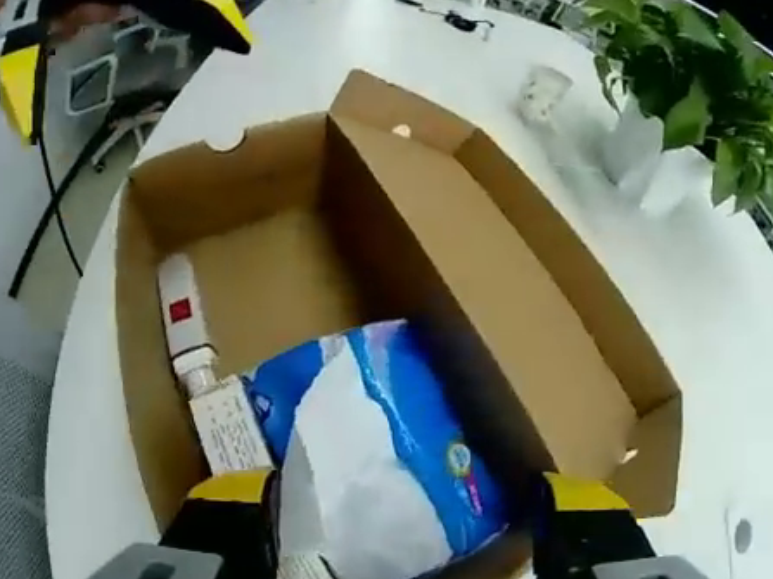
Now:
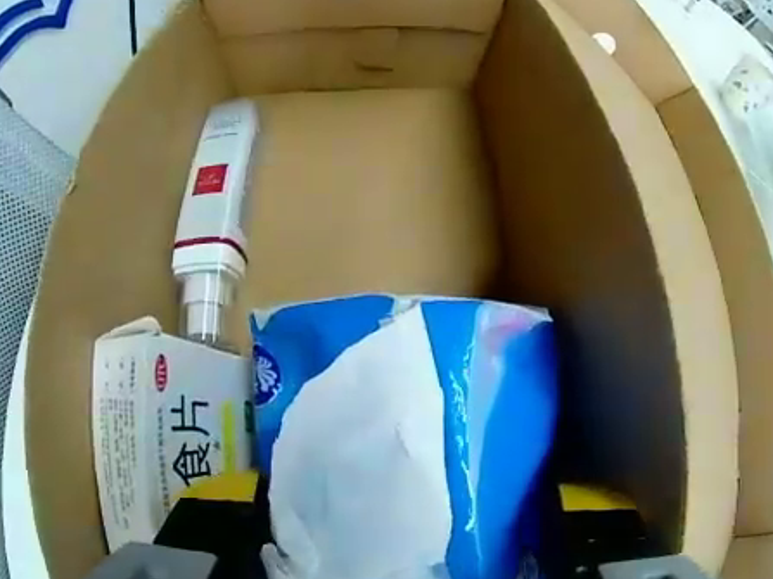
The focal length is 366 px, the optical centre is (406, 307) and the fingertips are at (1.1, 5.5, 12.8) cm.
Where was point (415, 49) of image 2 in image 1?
[278, 184]
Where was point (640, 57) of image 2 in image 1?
[431, 128]
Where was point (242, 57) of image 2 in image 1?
[167, 225]
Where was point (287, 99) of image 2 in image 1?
[202, 244]
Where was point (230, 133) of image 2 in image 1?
[180, 278]
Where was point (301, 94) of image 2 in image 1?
[212, 236]
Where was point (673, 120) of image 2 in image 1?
[471, 158]
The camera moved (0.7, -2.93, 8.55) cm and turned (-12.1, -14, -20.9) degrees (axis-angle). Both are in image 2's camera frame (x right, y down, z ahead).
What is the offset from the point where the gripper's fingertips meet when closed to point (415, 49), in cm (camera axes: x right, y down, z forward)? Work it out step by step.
Match in image 1: (278, 184)
Lens distortion: too large to triangulate
Depth by eye ~ 15.7 cm
Right of the camera ~ 0.5 cm
Down from the camera ~ -13.6 cm
Offset = (right, down, depth) - fingertips = (0.5, -13.6, 15.7) - (1.1, 5.5, 12.8) = (-0.6, -19.1, 2.9) cm
Between the fingers? no
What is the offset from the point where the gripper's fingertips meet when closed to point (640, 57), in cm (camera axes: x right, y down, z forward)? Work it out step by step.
Match in image 1: (431, 128)
Lens distortion: too large to triangulate
Depth by eye ~ 15.1 cm
Right of the camera ~ 14.4 cm
Down from the camera ~ -15.5 cm
Offset = (right, down, depth) - fingertips = (14.4, -15.5, 15.1) - (1.1, 5.5, 12.8) = (13.3, -21.0, 2.3) cm
Between the fingers? no
